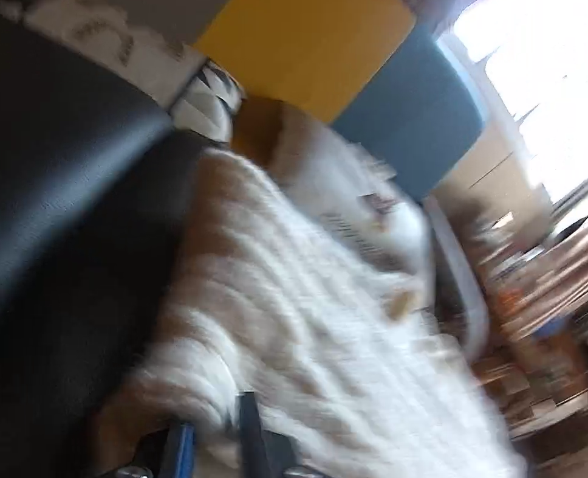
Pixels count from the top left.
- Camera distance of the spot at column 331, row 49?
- 82.0 cm.
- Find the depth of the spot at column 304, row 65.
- 83.3 cm.
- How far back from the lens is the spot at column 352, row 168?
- 81.5 cm.
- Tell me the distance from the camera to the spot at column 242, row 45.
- 78.5 cm.
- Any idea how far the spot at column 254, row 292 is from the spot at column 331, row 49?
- 83.6 cm.
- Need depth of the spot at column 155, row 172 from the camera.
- 21.6 cm.
